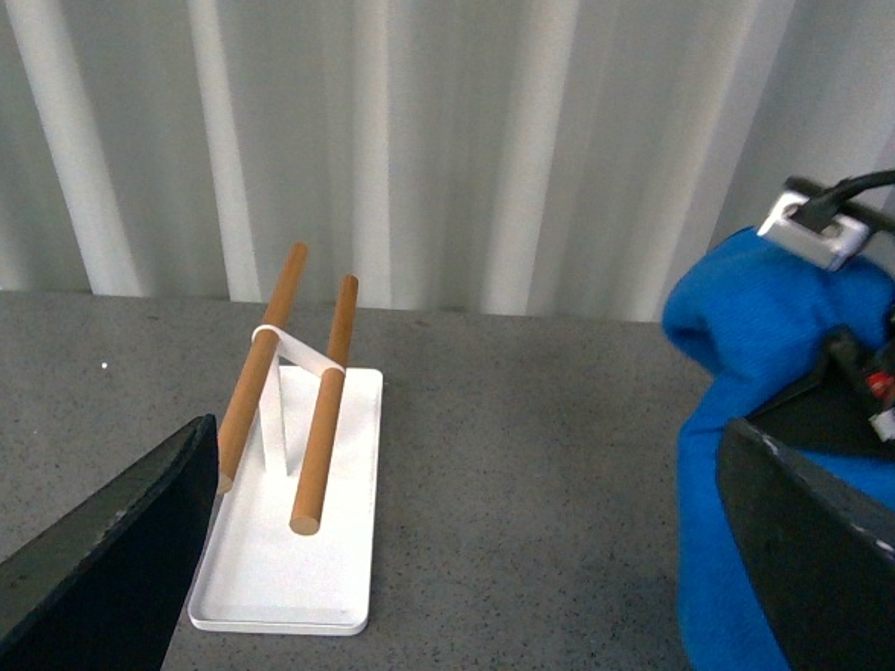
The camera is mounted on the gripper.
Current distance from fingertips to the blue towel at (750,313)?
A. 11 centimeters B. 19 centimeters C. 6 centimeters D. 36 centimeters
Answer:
B. 19 centimeters
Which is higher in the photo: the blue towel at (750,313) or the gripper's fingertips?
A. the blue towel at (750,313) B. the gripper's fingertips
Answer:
A. the blue towel at (750,313)
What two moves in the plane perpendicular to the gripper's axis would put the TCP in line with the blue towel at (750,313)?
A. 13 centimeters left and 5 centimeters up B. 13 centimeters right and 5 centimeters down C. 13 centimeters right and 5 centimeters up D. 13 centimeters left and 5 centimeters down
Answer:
B. 13 centimeters right and 5 centimeters down
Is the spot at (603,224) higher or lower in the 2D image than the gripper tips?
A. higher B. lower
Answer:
A. higher
